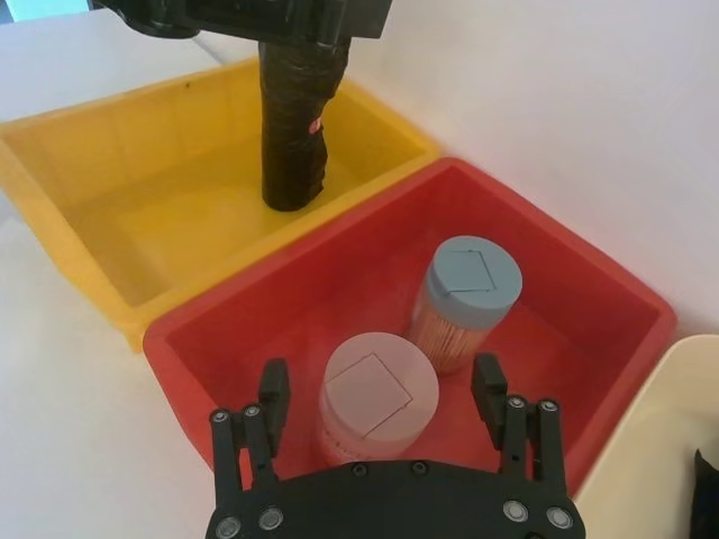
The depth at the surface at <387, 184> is 30 cm.
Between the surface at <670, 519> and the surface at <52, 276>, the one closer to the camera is the surface at <670, 519>.
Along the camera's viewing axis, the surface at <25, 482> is 22 cm out.
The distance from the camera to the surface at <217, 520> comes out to 10 cm.
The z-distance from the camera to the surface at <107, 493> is 22 cm.
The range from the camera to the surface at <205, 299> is 23 cm.
